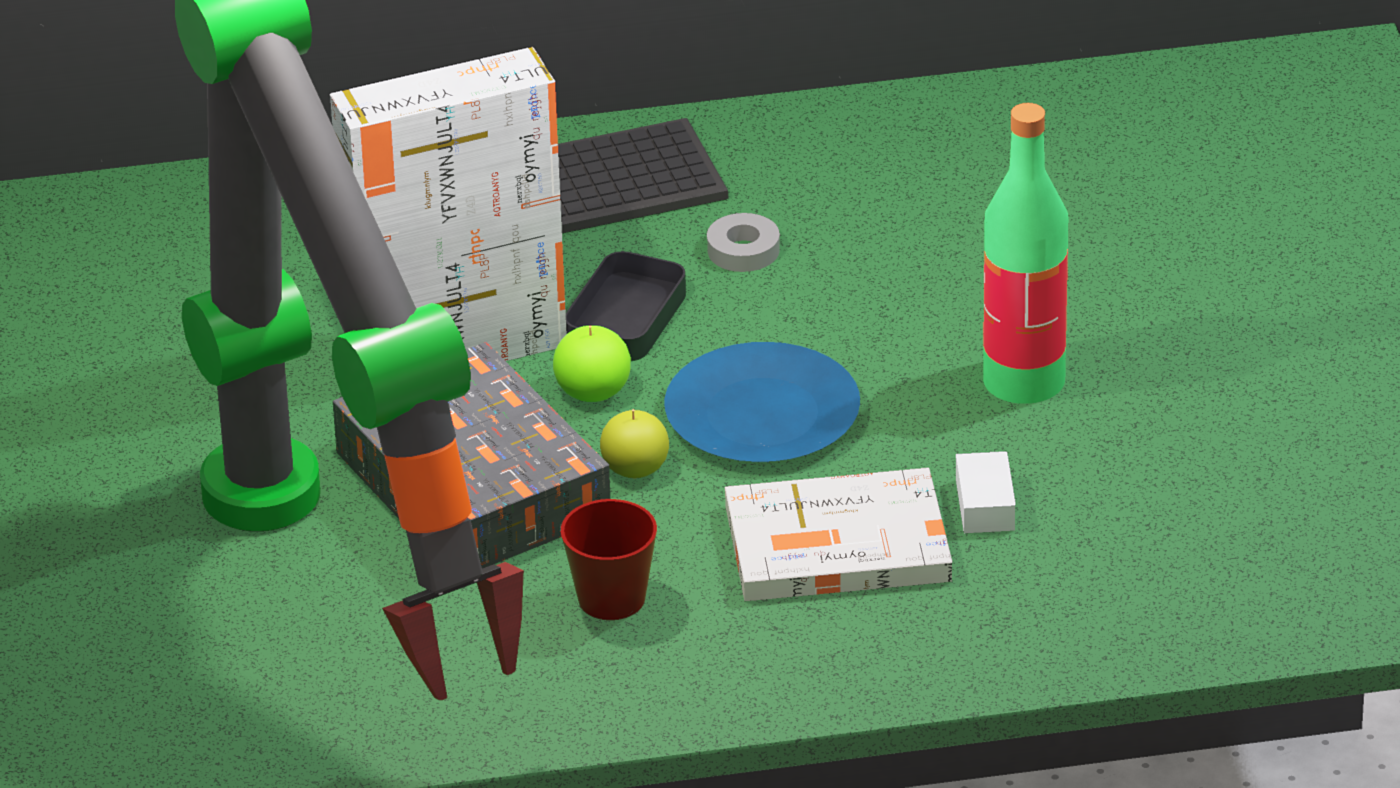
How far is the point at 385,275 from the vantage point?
4865mm

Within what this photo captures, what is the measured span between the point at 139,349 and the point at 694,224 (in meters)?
0.553

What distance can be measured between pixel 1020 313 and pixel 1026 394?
0.094 m

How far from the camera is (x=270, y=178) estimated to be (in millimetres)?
5035

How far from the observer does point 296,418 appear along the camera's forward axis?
5.398 metres

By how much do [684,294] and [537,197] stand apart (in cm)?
23.1

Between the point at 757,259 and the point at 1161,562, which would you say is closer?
the point at 1161,562

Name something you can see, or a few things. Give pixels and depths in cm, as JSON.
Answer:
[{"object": "block", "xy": [985, 492], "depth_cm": 524.1}, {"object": "box", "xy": [837, 534], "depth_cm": 520.7}]

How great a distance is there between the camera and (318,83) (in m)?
5.701

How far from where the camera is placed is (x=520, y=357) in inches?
215.08

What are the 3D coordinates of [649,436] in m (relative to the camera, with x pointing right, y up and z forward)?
(-0.046, -0.038, 5.282)

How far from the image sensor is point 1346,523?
5241 millimetres

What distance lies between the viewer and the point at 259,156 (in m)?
5.007

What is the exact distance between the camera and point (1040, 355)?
5359mm

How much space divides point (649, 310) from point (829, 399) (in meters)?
0.225

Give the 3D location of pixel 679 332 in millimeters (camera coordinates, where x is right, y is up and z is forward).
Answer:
(-19, 58, 5489)

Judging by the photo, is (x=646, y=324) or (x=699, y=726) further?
(x=646, y=324)

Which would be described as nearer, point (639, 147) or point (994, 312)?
point (994, 312)
